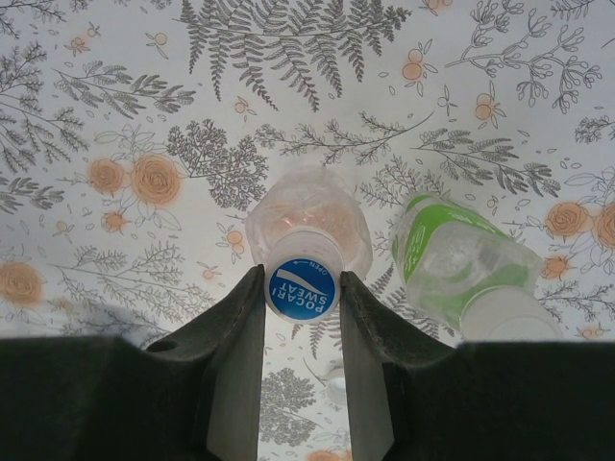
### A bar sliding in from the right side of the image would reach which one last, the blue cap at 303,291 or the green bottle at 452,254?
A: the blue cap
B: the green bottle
A

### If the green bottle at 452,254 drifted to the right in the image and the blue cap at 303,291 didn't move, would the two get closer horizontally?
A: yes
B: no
B

